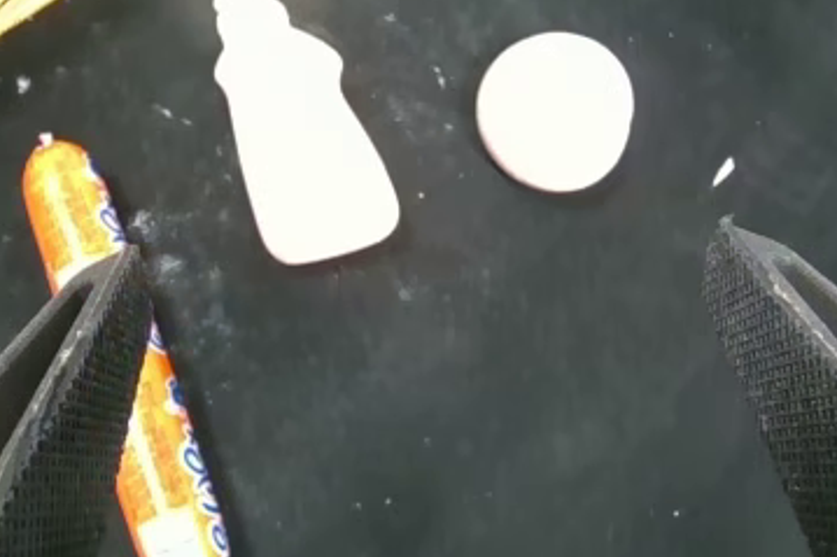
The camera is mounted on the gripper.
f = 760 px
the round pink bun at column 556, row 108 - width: 67 millimeters.
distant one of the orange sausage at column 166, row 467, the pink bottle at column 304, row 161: The pink bottle.
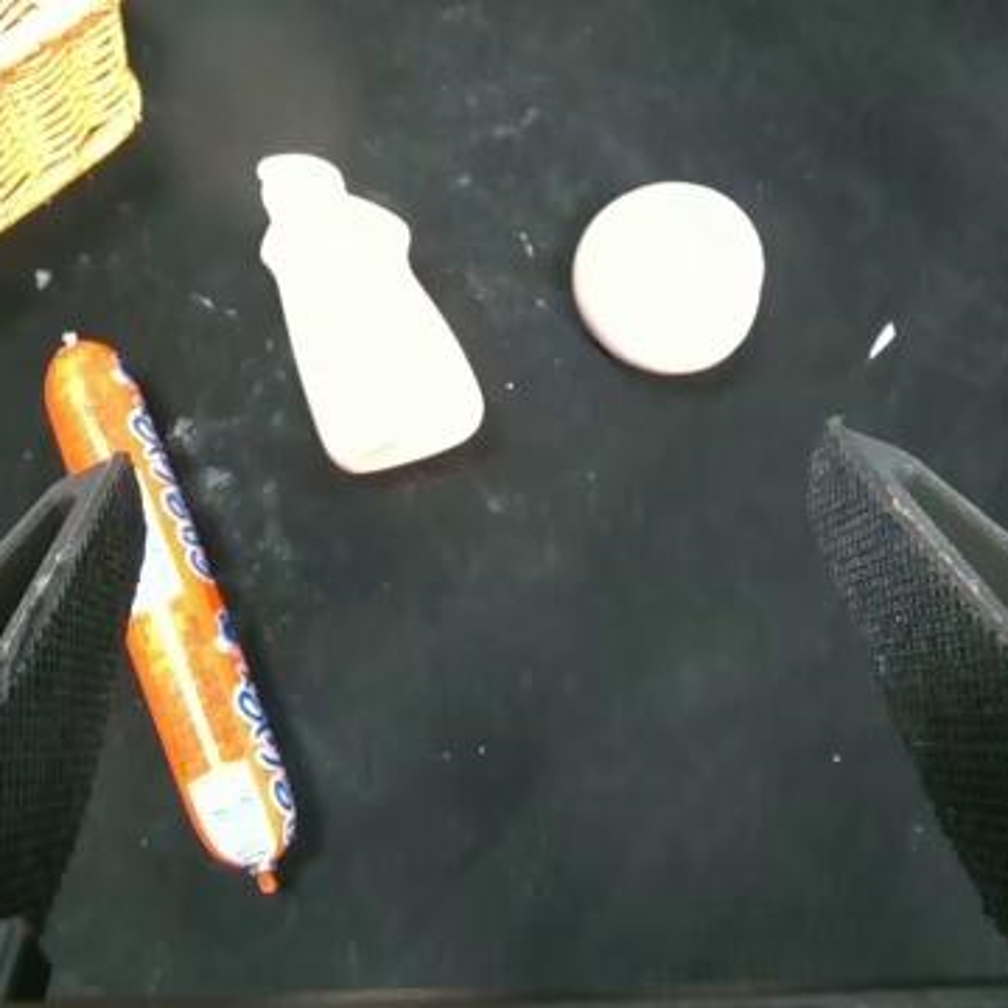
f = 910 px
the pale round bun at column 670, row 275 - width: 66 millimeters.
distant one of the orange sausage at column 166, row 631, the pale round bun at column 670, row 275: The pale round bun.
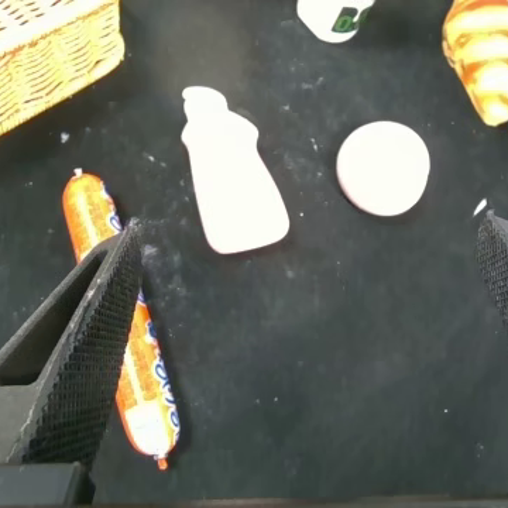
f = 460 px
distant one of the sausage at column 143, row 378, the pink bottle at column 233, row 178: The pink bottle.
